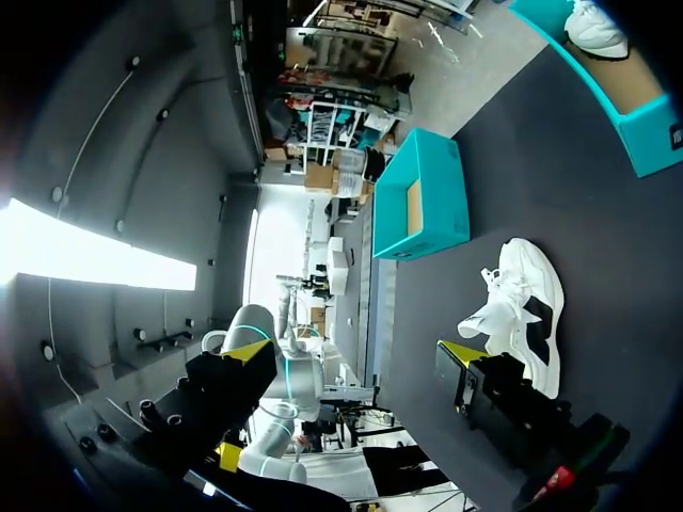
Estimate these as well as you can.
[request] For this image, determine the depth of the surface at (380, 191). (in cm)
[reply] 85.1
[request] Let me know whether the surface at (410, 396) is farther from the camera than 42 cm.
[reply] Yes
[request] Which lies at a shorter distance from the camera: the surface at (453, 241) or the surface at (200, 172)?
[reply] surface at (453, 241)
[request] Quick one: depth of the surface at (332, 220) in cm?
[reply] 432.1
